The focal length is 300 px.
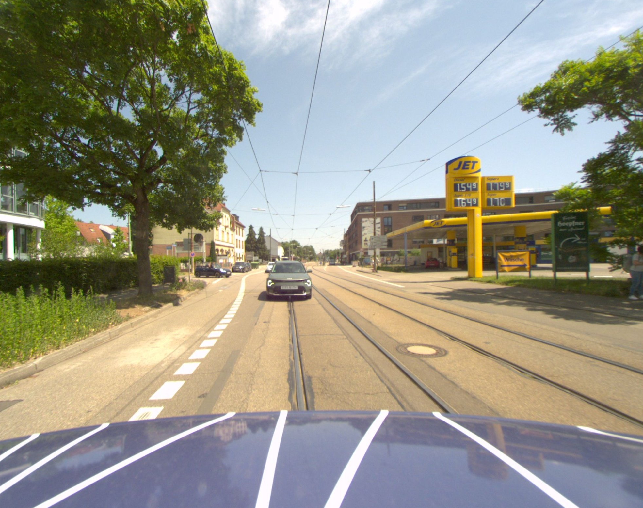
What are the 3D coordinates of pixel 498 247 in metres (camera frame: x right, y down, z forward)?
(29.01, -0.96, 54.20)

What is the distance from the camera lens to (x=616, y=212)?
16.0 meters

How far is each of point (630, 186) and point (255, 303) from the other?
16.4m

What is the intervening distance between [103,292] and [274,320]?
1037 centimetres

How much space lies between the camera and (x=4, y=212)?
15.5 m

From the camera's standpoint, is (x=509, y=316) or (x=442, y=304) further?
(x=442, y=304)

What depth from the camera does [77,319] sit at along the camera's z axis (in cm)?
599

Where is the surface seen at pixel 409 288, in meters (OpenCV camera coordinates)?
(4.74, 1.96, 17.22)

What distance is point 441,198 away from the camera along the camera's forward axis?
82.8 metres

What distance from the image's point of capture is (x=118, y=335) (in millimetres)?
6345

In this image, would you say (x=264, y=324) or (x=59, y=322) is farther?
(x=264, y=324)

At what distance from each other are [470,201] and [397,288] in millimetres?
8193

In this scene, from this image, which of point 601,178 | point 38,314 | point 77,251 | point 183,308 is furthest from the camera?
point 77,251

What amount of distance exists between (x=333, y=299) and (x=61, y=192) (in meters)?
9.61

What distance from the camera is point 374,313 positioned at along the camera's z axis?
9248 millimetres

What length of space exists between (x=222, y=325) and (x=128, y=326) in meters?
2.49

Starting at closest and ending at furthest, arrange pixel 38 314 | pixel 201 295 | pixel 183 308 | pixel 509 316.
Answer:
pixel 38 314, pixel 509 316, pixel 183 308, pixel 201 295

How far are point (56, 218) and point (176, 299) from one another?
70.0ft

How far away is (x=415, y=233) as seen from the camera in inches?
1698

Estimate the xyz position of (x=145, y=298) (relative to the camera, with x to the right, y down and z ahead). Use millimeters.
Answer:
(-6637, 1675, 10330)

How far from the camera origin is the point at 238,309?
10.0 m

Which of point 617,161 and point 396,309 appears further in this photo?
point 617,161

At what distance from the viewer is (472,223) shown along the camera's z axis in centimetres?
2092
